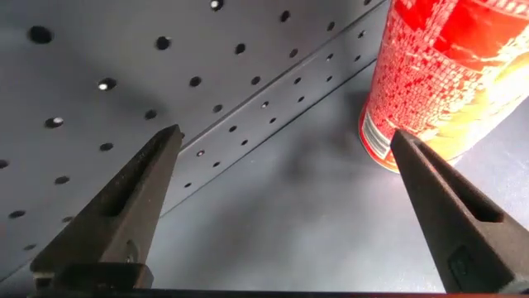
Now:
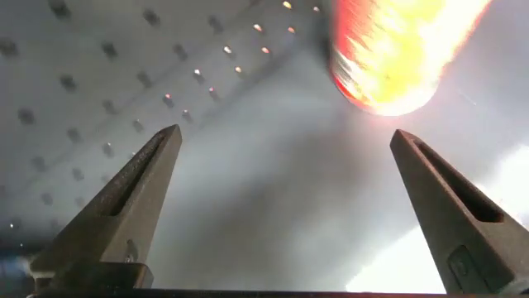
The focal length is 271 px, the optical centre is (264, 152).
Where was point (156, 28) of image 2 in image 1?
[199, 92]
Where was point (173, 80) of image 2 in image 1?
[208, 136]
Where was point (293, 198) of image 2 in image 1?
[326, 263]
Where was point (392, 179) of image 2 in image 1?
hidden
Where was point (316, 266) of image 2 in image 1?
out of view
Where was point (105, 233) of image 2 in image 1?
on the gripper
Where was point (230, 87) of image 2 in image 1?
[261, 136]
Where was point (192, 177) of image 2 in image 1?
[218, 230]
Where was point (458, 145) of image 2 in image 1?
hidden
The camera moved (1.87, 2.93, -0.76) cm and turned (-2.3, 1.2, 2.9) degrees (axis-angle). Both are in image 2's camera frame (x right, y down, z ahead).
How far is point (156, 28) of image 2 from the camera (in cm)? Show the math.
Same point in image 1: (199, 92)
Lens distortion: small
Without the rotation = (199, 92) rotated by (2.3, -1.2, -2.9) degrees = (189, 84)
Parallax in y = 84 − 28 = 56 px
Pixels from centre = 84 − 152 = -68 px
Depth = (focal length × move down − pixels from centre × move ahead) / parallax = (271 × 2.93 − (-68) × (-0.76)) / 56 = (794.03 − 51.68) / 56 = 742.35 / 56 = 13.3 cm
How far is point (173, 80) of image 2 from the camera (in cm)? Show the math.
Same point in image 1: (208, 136)
Lens distortion: small
Without the rotation = (208, 136) rotated by (2.3, -1.2, -2.9) degrees = (201, 128)
Parallax in y = 128 − 80 = 48 px
Pixels from centre = 128 − 152 = -24 px
Depth = (focal length × move down − pixels from centre × move ahead) / parallax = (271 × 2.93 − (-24) × (-0.76)) / 48 = (794.03 − 18.24) / 48 = 775.79 / 48 = 16.2 cm
